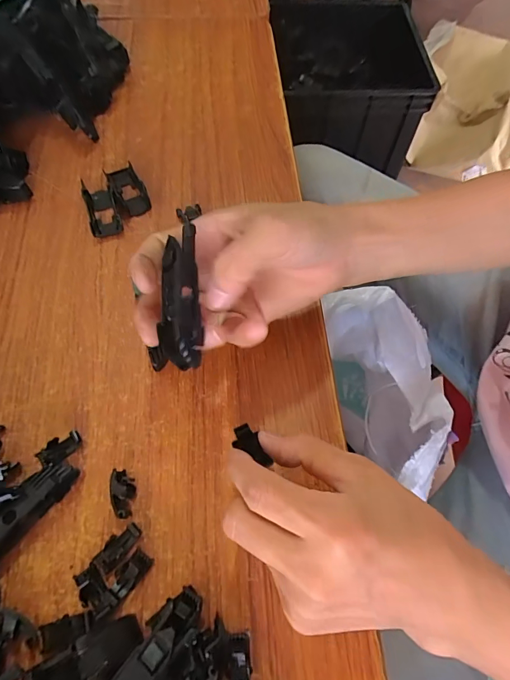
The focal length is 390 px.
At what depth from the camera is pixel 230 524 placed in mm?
177

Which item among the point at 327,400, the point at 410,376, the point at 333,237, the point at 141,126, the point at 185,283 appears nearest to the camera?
the point at 185,283

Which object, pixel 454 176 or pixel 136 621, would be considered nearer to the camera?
pixel 136 621

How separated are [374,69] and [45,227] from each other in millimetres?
1108

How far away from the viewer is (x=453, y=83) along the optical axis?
1.116m

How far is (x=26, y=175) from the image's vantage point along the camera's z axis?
1.091 feet

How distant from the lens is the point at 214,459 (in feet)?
0.779

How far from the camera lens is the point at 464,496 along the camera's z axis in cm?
37.4

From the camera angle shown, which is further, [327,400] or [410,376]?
[410,376]

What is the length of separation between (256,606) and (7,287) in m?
0.268

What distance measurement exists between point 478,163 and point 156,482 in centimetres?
115.5

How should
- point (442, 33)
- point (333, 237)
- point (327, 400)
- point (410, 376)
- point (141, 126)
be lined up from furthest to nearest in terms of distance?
1. point (442, 33)
2. point (141, 126)
3. point (410, 376)
4. point (327, 400)
5. point (333, 237)

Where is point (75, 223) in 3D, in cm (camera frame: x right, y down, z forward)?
(-14.6, -9.5, 32.2)

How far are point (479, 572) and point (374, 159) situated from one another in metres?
1.075

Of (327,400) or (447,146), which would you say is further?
(447,146)

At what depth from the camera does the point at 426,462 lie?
28.8 cm

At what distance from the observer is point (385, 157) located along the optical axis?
3.439 ft

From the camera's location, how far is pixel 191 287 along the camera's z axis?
0.195m

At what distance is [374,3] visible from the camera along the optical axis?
1.107 meters

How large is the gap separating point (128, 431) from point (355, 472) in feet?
0.456

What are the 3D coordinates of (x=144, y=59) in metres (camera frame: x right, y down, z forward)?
(-0.117, -0.298, 0.418)

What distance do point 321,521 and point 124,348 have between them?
0.175 meters

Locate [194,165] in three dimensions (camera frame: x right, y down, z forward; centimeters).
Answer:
(-5.3, -15.5, 35.0)
